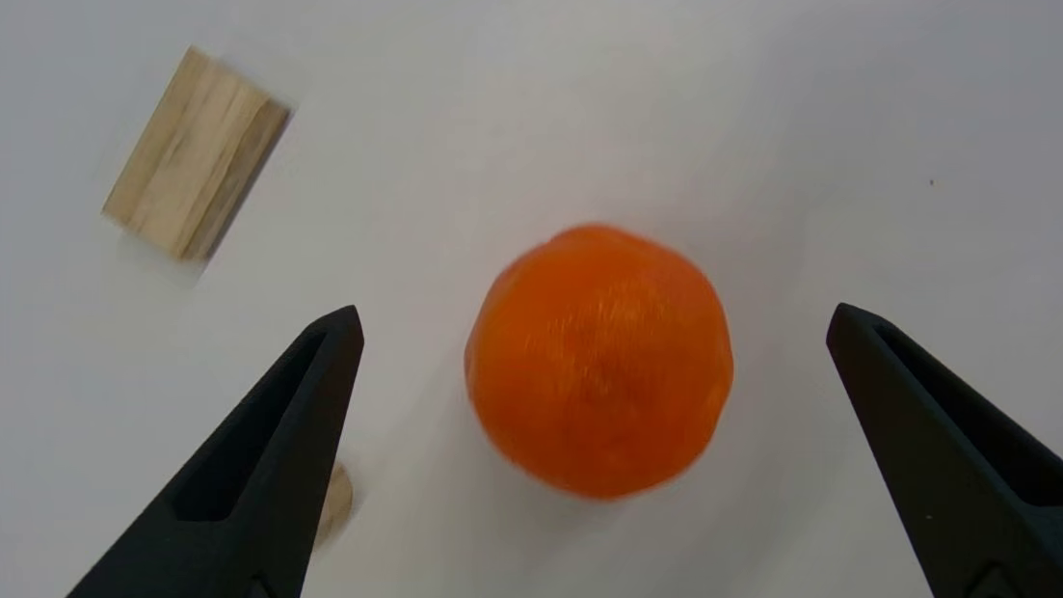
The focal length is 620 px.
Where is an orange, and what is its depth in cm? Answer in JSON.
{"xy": [598, 362], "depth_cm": 14.1}
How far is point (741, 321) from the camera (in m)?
0.213
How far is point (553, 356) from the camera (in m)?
0.143
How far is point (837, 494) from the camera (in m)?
0.220
